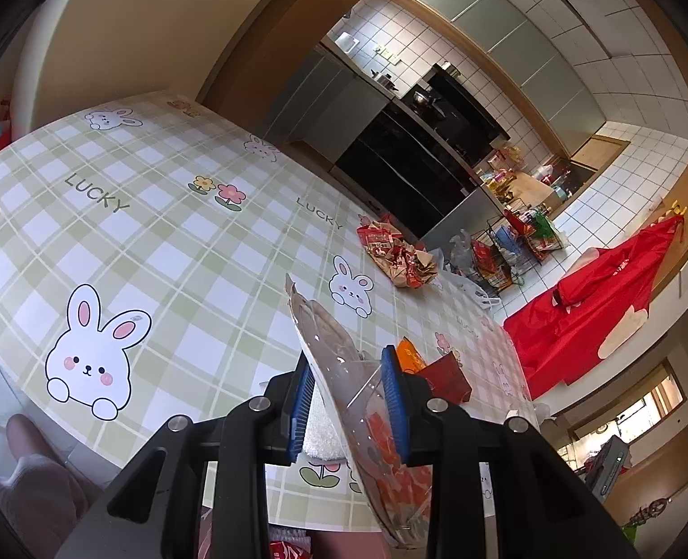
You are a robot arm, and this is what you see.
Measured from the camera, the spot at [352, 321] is 33 centimetres away.
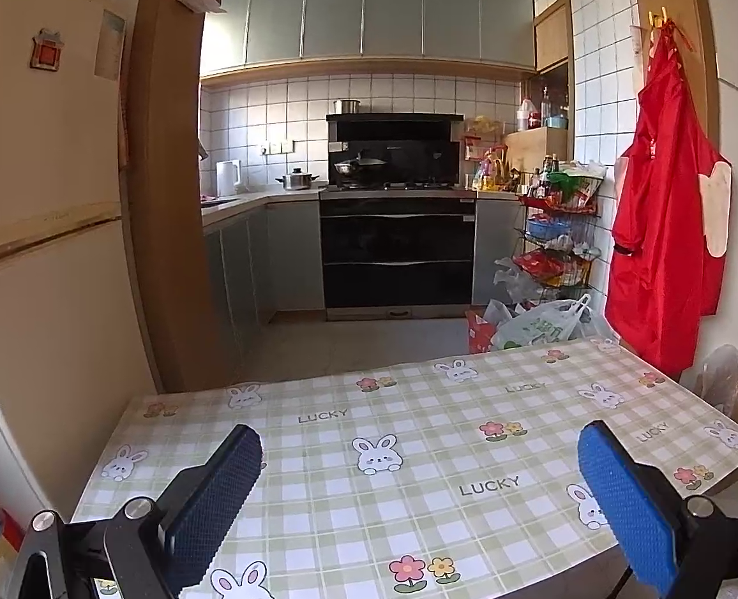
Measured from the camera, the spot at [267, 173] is 267 centimetres away.
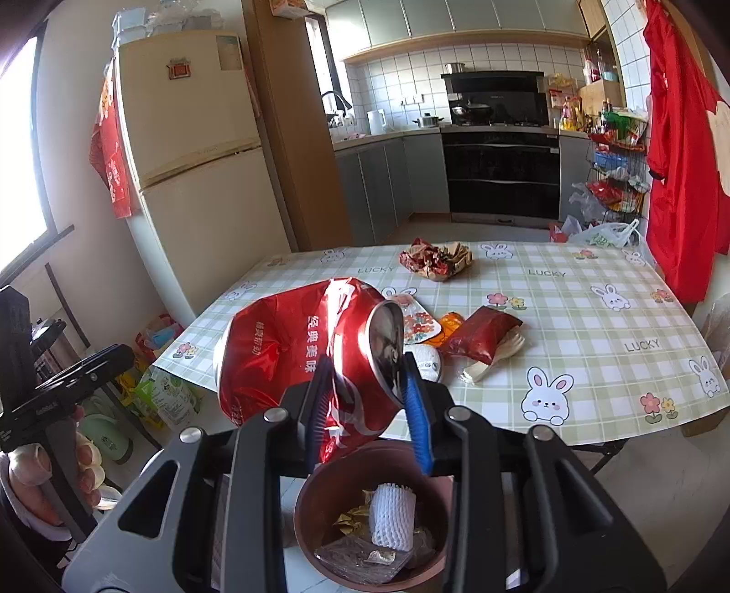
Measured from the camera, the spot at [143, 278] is 105 centimetres away.
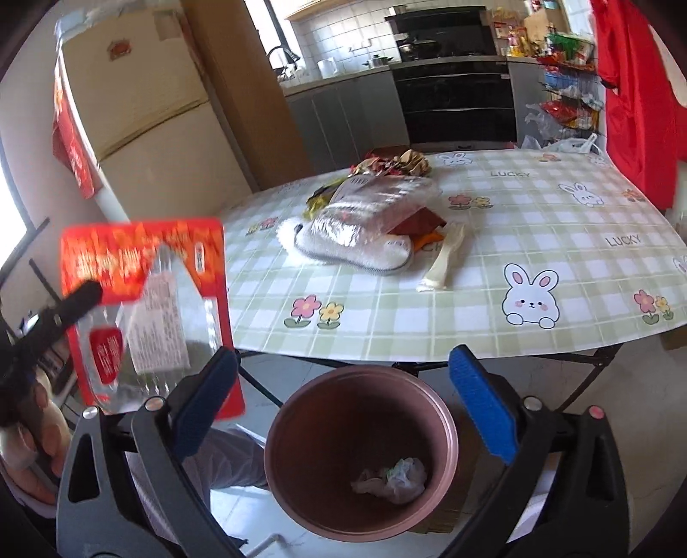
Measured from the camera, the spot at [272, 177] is 100 centimetres away.
